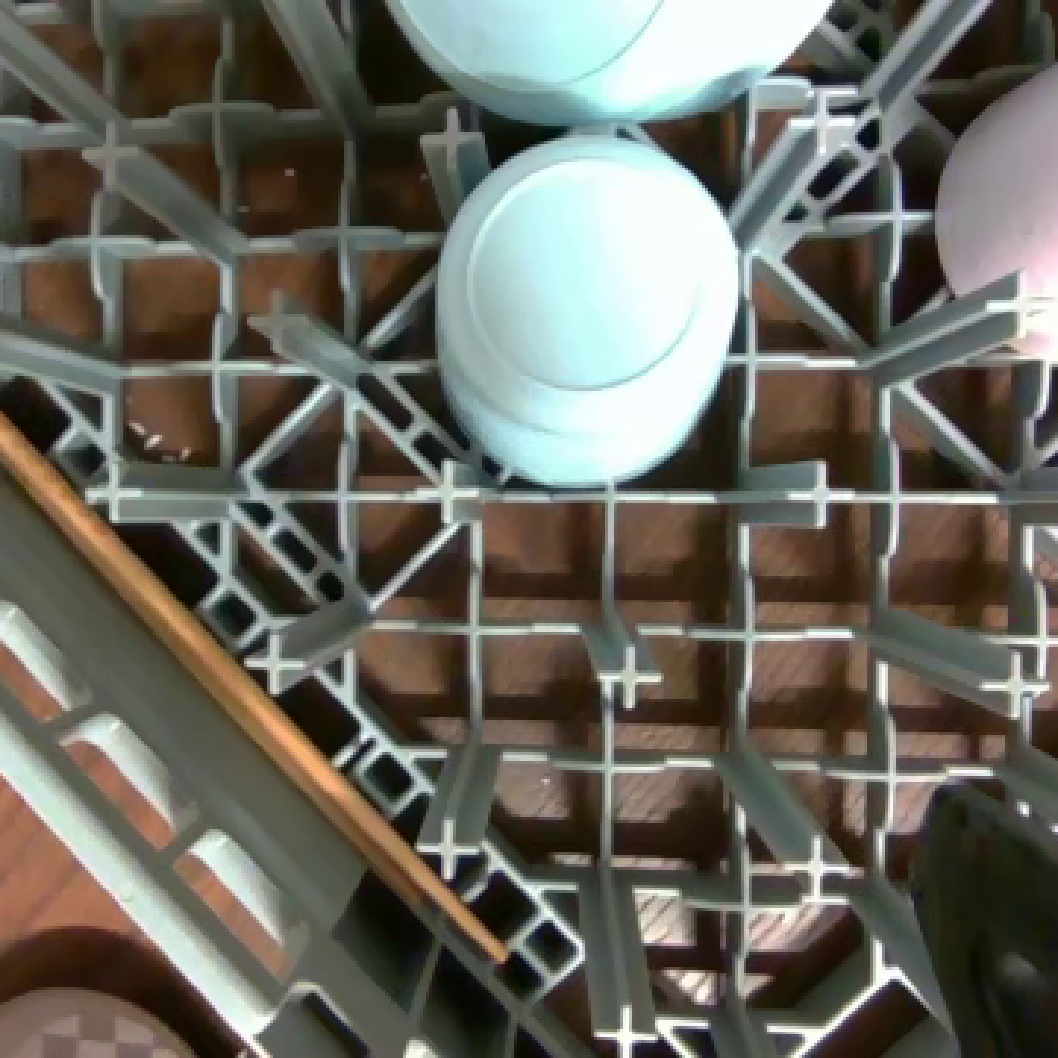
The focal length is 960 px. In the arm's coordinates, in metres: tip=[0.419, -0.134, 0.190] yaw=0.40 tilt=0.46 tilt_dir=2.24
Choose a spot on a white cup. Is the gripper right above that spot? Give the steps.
White cup: pixel (592, 254)
Spot straight below the gripper: (516, 651)
Offset right in the picture ≈ 0.018 m
Offset up in the picture ≈ 0.087 m
Picture right, in the arm's axes = (cos(yaw), sin(yaw)) = (cos(0.40), sin(0.40)) = (0.921, 0.389)
Picture up, in the arm's axes = (-sin(yaw), cos(yaw)) = (-0.389, 0.921)
Move = offset right * picture right + offset up * picture up = 0.018 * (0.921, 0.389) + 0.087 * (-0.389, 0.921) = (-0.017, 0.087) m
New position = tip + move = (0.419, -0.134) + (-0.017, 0.087) = (0.402, -0.047) m
Length of the move = sqrt((-0.017)^2 + 0.087^2) = 0.089 m
Lined up (within 0.02 m)? 0.089 >= 0.02, so no
